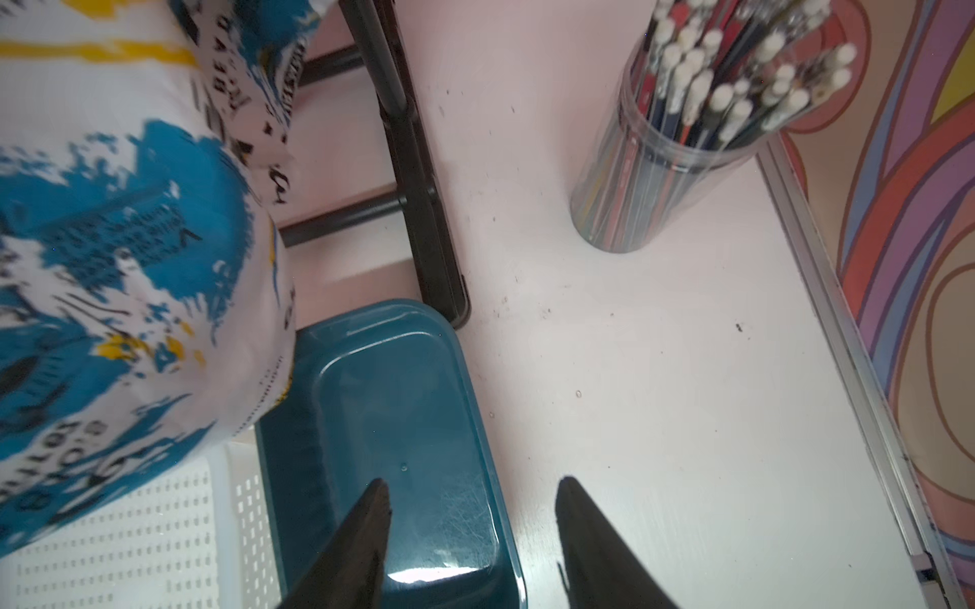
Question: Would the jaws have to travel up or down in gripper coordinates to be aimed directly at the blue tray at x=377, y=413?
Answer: down

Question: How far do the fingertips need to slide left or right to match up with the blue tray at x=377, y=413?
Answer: 0.087 m left

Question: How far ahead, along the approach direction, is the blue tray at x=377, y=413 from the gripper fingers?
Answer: 0.174 m

